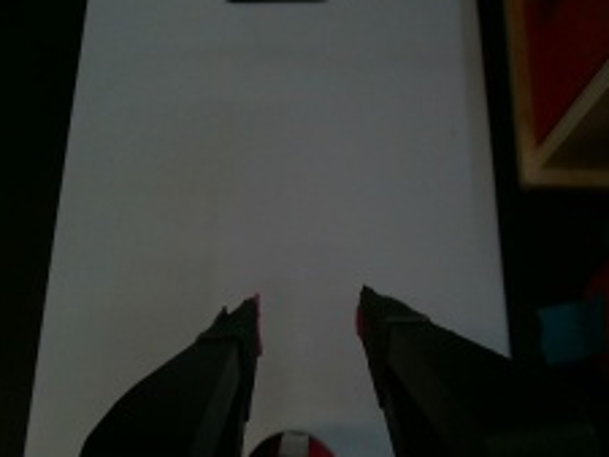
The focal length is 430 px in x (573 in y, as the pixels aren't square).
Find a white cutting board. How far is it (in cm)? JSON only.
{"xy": [299, 155], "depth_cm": 25.2}
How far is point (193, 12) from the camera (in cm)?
27.8
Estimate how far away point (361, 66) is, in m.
0.263
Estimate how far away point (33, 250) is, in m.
0.248
